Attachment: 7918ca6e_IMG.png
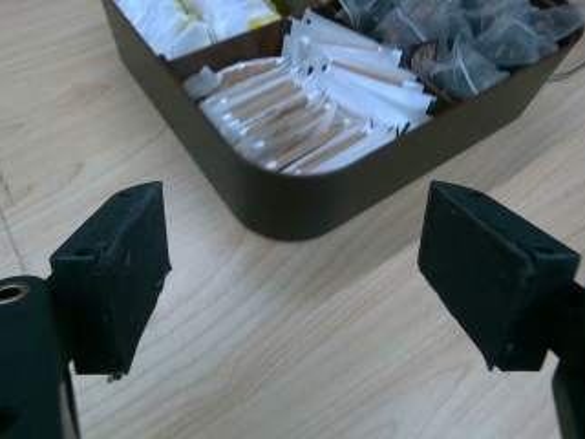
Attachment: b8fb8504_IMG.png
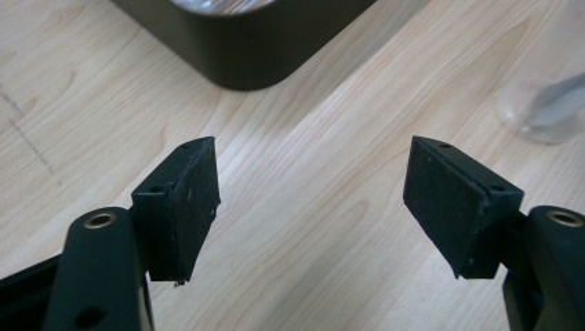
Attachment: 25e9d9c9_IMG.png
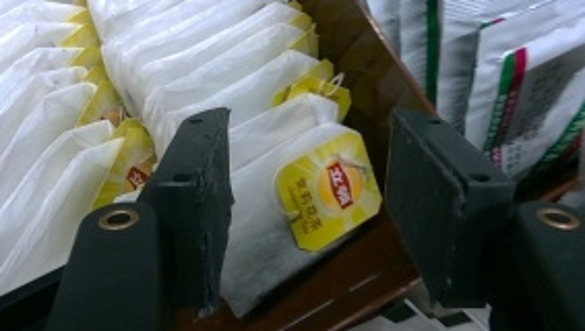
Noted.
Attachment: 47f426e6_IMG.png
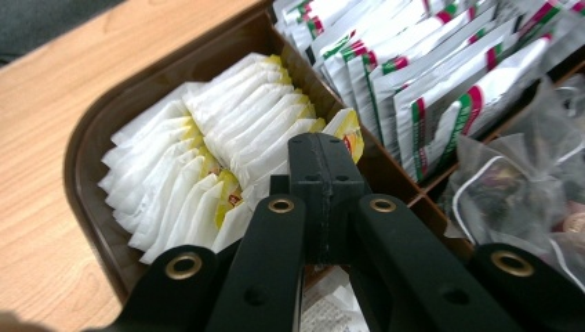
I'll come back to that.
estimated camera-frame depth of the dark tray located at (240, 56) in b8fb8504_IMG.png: 17.6 cm
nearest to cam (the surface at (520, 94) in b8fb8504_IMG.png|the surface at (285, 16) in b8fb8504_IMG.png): the surface at (285, 16) in b8fb8504_IMG.png
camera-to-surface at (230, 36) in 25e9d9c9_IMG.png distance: 12.5 cm
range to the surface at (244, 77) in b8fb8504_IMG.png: 19.5 cm
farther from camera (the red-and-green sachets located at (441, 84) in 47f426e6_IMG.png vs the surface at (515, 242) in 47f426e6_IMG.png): the red-and-green sachets located at (441, 84) in 47f426e6_IMG.png
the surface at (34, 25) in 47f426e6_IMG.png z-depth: 101.2 cm
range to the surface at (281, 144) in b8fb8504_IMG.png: 18.9 cm
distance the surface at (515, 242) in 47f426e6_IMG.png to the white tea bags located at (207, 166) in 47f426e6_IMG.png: 14.8 cm
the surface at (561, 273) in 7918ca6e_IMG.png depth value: 7.5 cm
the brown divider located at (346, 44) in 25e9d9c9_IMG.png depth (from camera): 13.3 cm
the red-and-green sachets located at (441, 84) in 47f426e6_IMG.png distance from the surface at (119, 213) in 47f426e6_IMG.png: 17.3 cm
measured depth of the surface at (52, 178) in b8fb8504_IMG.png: 18.7 cm
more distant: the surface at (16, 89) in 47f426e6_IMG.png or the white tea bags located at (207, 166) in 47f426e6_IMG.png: the surface at (16, 89) in 47f426e6_IMG.png
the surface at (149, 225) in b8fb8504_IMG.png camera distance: 7.3 cm
